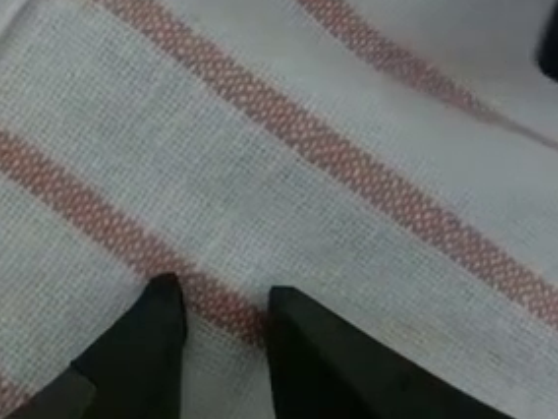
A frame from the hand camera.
the point at [346, 189] z-depth - 11.2 centimeters
the point at [319, 69] depth - 11.6 centimeters
measured depth of the point at [393, 75] - 12.3 centimeters
measured depth of the point at [126, 28] - 10.6 centimeters
